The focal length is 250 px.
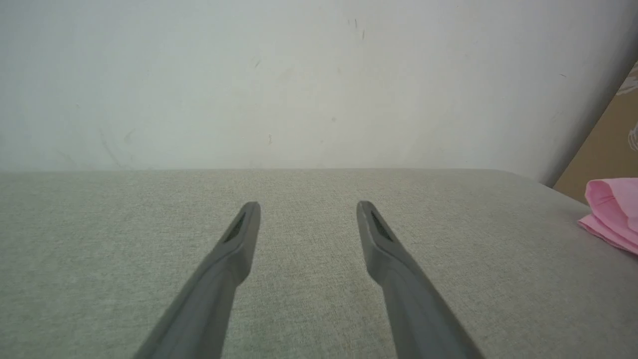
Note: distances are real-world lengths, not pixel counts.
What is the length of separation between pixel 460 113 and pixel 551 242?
17.09 inches

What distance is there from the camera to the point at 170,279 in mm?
147

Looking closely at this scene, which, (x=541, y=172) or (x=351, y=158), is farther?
(x=541, y=172)

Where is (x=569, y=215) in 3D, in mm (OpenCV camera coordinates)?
(362, 62, 340)

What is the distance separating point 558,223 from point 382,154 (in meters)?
0.343

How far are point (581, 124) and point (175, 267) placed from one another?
1251 millimetres

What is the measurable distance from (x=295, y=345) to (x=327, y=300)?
0.033 metres

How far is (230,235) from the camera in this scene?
0.289 feet

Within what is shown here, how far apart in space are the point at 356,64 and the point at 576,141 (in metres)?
0.988

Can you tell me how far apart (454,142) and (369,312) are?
2.058ft

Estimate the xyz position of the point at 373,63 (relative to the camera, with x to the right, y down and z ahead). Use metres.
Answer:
(0.106, -0.209, 0.474)

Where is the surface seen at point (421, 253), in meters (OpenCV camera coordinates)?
(0.086, 0.067, 0.203)

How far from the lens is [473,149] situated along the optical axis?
695mm

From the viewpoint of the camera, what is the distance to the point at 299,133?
49.1 centimetres

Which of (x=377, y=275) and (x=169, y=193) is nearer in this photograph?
(x=377, y=275)

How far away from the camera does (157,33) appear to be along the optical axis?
34.3 centimetres

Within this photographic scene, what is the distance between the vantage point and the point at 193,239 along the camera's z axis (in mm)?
182

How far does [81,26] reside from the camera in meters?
0.311

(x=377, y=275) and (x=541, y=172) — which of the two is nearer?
(x=377, y=275)

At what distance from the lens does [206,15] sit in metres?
0.353

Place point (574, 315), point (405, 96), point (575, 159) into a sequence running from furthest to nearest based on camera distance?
point (575, 159) > point (405, 96) > point (574, 315)

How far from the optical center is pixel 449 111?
59.7 cm

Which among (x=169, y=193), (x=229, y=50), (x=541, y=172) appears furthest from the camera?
(x=541, y=172)
